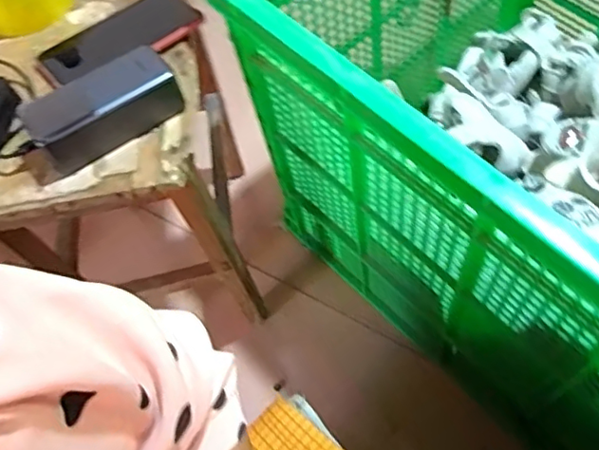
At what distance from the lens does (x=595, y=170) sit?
631 millimetres

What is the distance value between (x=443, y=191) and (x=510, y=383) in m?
0.380

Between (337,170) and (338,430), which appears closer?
(337,170)

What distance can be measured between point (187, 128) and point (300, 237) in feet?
1.458

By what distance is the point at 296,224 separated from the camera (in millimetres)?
979

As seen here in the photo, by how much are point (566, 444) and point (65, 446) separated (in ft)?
2.262

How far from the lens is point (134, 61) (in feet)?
1.771

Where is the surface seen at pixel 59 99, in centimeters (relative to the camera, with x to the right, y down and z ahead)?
(-20.9, -11.3, 53.4)

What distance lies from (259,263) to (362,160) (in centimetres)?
43.9

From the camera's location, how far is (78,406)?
0.742 feet

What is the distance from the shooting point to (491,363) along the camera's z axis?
29.62 inches

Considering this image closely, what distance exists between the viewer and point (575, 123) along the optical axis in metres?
0.733

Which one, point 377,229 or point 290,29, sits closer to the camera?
point 290,29

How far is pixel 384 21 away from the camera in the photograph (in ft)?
2.698

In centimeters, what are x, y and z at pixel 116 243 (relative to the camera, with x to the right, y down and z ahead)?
(-30.0, 2.8, 101.3)

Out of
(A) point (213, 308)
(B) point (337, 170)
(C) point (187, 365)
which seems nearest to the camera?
(C) point (187, 365)

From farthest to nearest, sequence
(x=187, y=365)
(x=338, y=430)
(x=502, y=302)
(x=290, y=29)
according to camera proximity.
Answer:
(x=338, y=430), (x=502, y=302), (x=290, y=29), (x=187, y=365)

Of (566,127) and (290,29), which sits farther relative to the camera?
(566,127)

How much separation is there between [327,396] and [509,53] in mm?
702

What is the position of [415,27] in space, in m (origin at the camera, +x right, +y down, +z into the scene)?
(0.185, -0.317, 0.879)

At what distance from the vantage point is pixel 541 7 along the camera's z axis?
1013mm

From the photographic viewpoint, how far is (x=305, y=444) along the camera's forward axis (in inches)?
23.33

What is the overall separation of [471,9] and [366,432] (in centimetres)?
72.8
